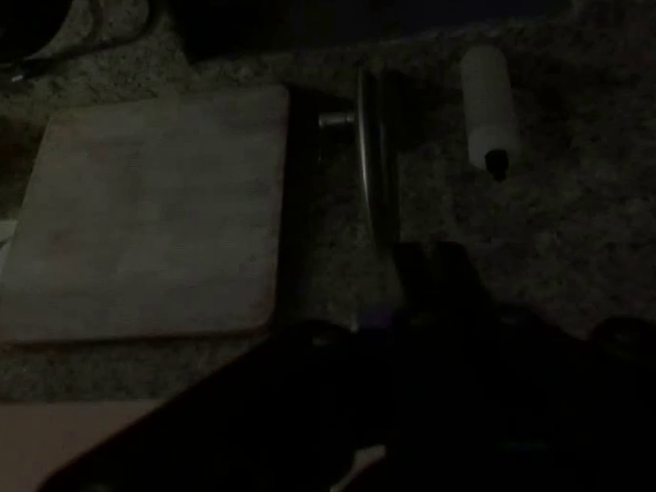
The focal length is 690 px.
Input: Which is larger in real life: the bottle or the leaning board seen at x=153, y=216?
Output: leaning board
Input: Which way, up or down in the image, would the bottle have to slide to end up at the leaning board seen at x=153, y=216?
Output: down
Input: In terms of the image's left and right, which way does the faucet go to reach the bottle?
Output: right
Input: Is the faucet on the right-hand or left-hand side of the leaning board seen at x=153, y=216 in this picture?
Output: right
